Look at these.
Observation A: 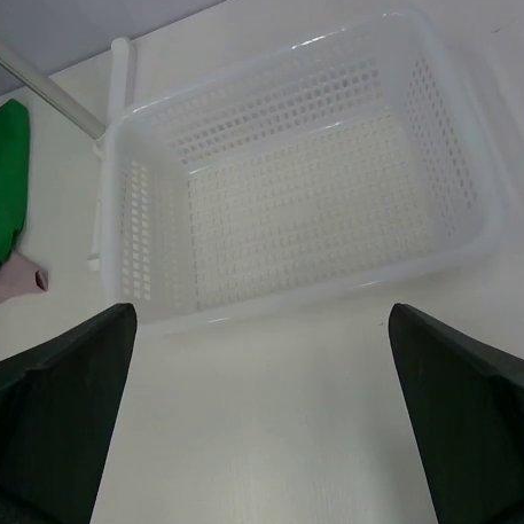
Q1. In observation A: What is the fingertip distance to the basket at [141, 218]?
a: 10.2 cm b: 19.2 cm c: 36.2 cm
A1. c

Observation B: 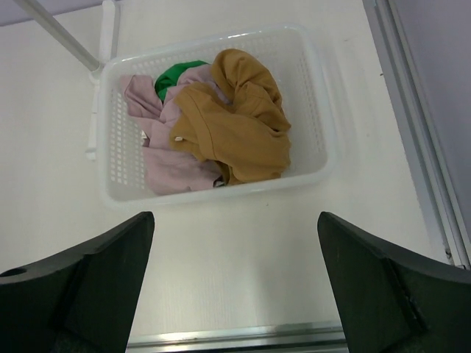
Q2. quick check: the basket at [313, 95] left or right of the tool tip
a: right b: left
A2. a

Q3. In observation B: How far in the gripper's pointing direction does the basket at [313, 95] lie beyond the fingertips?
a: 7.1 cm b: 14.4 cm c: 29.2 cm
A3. c

